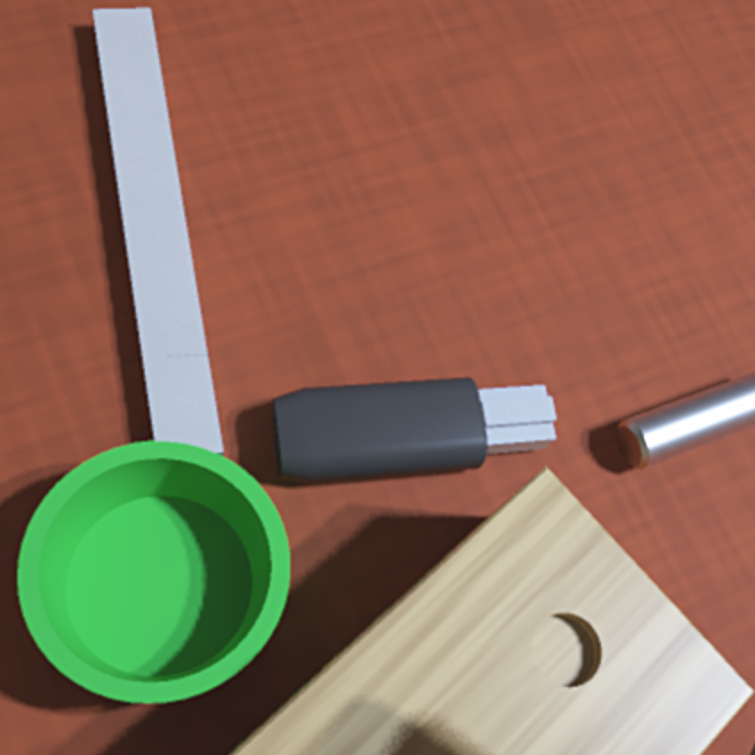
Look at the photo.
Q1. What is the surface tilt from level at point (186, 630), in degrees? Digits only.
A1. 0

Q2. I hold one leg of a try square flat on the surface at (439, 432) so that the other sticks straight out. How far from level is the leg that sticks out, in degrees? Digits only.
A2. 89

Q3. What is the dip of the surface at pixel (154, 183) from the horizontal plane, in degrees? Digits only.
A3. 0

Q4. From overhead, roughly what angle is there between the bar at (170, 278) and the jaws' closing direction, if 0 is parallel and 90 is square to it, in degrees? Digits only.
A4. 76

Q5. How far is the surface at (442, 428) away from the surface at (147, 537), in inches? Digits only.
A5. 2.3

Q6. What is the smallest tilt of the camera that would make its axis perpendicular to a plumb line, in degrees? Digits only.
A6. 65

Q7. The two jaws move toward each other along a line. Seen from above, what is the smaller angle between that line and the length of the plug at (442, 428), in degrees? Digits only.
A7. 10

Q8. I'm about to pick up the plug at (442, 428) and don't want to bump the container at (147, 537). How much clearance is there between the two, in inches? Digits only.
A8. 0.3

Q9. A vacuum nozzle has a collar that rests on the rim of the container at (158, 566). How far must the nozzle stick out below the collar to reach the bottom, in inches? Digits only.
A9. 0.6

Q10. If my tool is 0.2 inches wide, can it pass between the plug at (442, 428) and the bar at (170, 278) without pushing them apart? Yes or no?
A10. yes

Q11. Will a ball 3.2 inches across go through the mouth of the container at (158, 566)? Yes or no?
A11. no

